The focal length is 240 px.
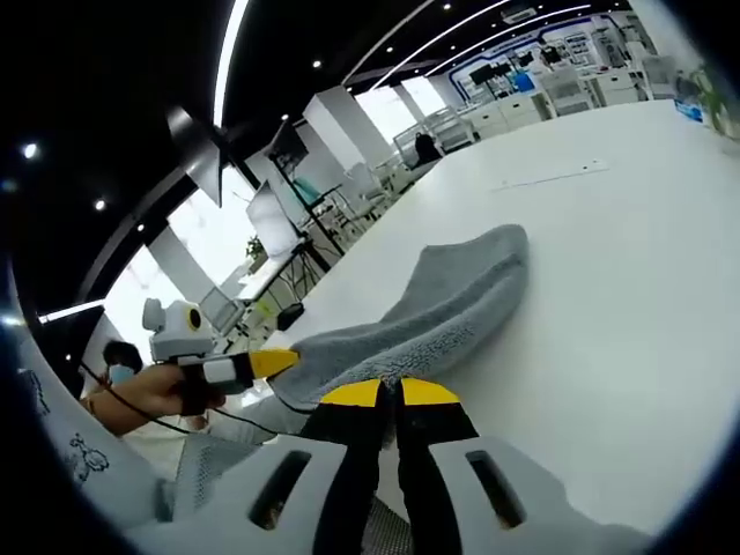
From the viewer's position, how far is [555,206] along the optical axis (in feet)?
1.042

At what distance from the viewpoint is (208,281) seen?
12.698 ft

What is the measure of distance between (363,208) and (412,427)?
3.364 metres

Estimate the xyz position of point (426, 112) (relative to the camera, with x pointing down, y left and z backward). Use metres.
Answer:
(-4.235, -1.154, -5.465)

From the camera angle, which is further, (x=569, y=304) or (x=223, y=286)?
(x=223, y=286)

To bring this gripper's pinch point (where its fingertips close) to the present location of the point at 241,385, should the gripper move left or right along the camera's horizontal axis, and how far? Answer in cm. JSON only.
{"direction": "left", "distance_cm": 15.0}

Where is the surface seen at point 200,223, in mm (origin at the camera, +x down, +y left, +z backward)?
(-925, 3533, -3713)

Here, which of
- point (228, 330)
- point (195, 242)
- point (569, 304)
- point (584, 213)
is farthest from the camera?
point (195, 242)

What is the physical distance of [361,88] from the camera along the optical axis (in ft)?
15.350

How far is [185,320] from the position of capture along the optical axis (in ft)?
0.649

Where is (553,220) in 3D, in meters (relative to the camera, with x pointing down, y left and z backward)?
(-0.078, -0.258, -0.300)

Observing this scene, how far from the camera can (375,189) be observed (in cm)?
341.7

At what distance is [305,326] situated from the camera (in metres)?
0.551

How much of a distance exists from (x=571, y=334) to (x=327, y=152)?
556.1cm

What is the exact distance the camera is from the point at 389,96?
16.474 ft

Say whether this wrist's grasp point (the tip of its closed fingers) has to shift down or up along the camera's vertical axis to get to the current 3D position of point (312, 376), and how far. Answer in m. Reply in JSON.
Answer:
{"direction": "down", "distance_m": 0.043}

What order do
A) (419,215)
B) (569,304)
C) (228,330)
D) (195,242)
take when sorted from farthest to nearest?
(195,242) → (228,330) → (419,215) → (569,304)

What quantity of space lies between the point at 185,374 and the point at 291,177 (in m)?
2.033

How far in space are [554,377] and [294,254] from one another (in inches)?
29.90

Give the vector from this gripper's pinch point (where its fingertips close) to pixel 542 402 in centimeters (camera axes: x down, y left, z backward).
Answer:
(5.2, -12.0, -1.9)

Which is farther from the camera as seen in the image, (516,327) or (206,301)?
(206,301)

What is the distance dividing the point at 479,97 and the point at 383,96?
2.385 meters

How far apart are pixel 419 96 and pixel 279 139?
548.4 centimetres

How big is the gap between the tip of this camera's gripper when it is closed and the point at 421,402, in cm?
4.1

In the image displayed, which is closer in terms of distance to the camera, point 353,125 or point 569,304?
point 569,304

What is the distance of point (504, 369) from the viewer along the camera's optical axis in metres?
0.196

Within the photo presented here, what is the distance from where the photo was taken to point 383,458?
191 mm
